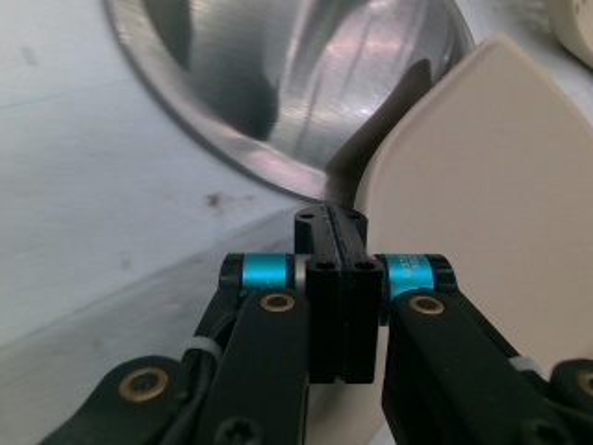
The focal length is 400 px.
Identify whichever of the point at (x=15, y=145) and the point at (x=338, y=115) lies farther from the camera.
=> the point at (x=338, y=115)
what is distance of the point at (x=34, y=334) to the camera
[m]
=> 0.081 m
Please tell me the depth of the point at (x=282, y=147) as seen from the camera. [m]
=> 0.117 m
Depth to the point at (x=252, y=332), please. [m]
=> 0.061 m
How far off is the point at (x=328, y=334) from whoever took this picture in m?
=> 0.075 m
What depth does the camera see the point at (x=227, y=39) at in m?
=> 0.120 m
